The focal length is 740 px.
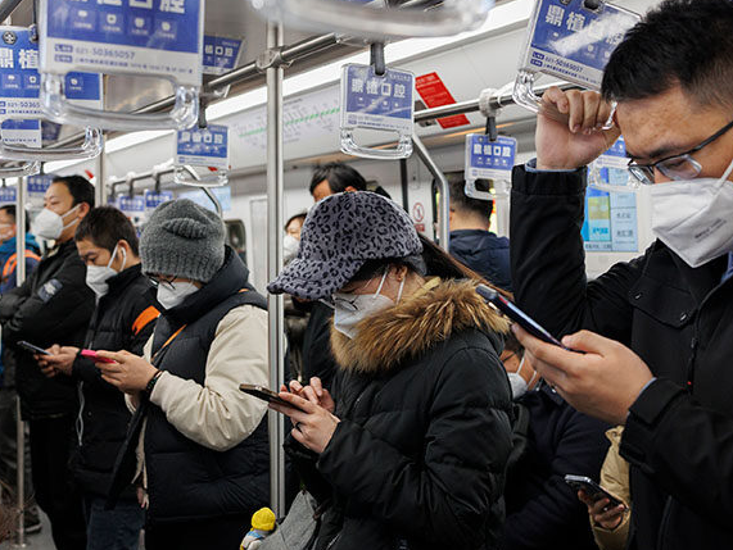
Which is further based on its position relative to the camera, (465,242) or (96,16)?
(465,242)

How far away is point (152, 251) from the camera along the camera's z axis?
8.71ft

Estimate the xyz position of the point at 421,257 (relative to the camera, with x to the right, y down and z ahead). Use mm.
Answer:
(150, -49, 2019)

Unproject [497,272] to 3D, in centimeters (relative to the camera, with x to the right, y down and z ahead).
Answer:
(70, -1, 401)

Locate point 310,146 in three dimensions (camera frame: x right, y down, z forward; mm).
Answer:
(-429, -973, 5609)

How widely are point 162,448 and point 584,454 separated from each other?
4.48ft

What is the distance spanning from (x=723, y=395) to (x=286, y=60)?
60.1 inches

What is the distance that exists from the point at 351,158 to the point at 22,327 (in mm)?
2871

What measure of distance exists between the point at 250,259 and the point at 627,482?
17.4ft

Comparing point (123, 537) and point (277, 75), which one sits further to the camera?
point (123, 537)

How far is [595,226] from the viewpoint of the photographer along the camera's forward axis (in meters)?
3.90

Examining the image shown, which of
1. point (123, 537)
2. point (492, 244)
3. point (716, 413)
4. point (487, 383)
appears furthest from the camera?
point (492, 244)

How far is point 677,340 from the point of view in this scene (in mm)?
1282

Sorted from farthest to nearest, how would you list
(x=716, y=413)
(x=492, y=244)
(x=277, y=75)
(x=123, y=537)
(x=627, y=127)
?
(x=492, y=244) → (x=123, y=537) → (x=277, y=75) → (x=627, y=127) → (x=716, y=413)

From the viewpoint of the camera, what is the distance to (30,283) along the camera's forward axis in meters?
4.08

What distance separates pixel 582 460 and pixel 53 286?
2.66 meters

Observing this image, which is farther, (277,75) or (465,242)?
(465,242)

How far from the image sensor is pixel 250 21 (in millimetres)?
2789

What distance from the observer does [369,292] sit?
1915 millimetres

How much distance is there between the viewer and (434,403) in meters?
1.68

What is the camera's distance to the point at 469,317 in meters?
1.77

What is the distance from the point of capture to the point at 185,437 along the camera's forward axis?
2.50 meters

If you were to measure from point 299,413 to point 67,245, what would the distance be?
8.46 ft
